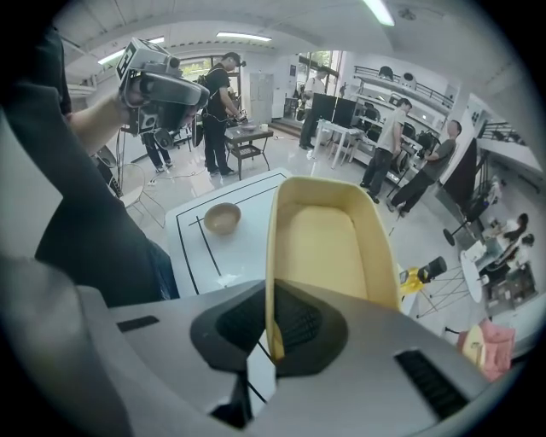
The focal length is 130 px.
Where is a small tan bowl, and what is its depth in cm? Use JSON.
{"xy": [223, 218], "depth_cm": 41.8}
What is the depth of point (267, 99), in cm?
347.4
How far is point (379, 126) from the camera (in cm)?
183.7
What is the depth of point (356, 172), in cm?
225.9
